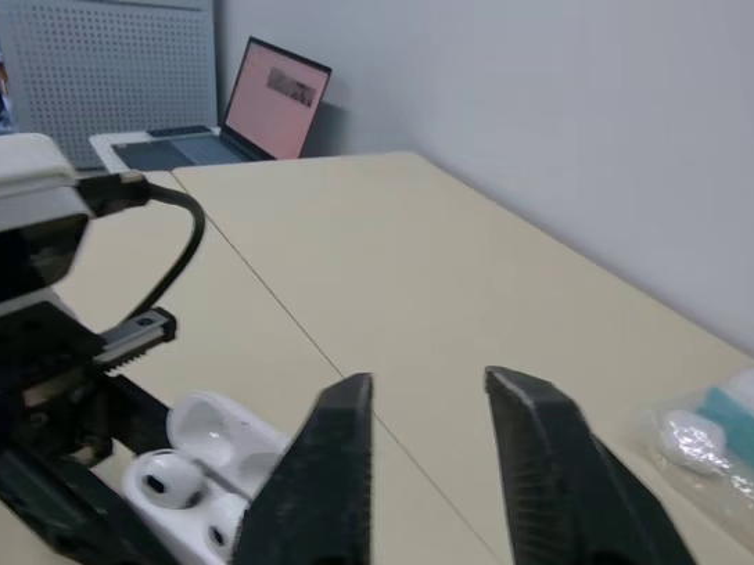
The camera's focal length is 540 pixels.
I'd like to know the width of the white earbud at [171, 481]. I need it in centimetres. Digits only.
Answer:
1.8
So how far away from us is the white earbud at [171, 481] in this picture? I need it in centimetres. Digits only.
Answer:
14.4
